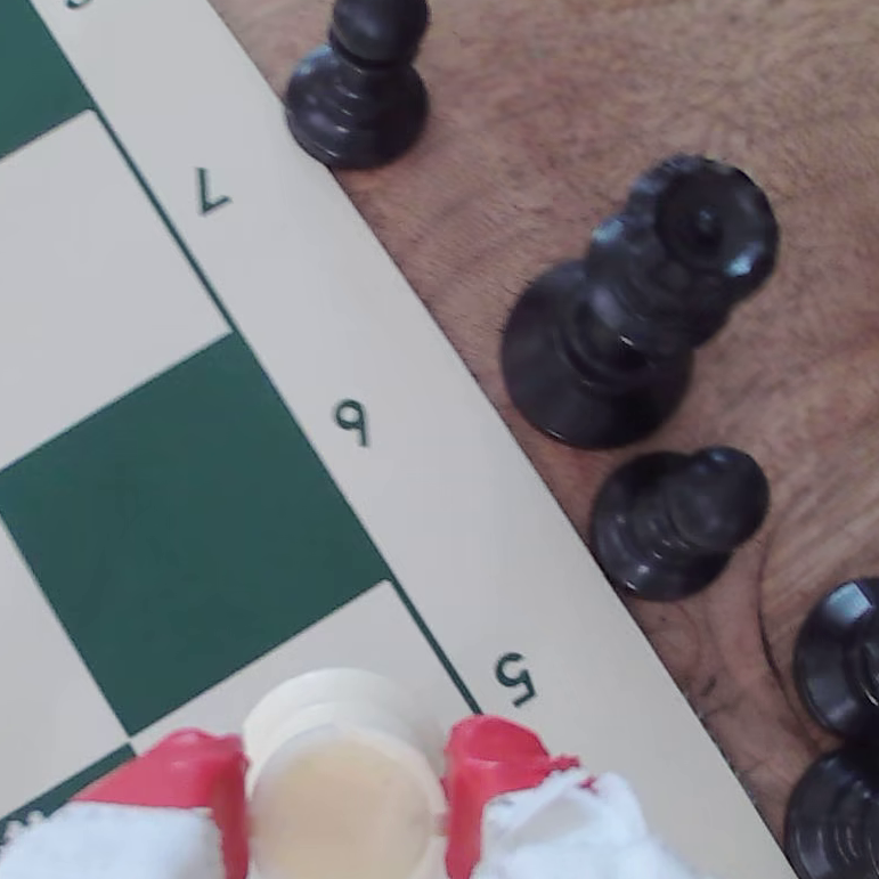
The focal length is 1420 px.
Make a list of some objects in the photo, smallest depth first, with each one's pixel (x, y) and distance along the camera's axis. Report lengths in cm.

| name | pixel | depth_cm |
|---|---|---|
| black chess pawn | [665, 526] | 16.1 |
| black chess pawn | [596, 351] | 16.2 |

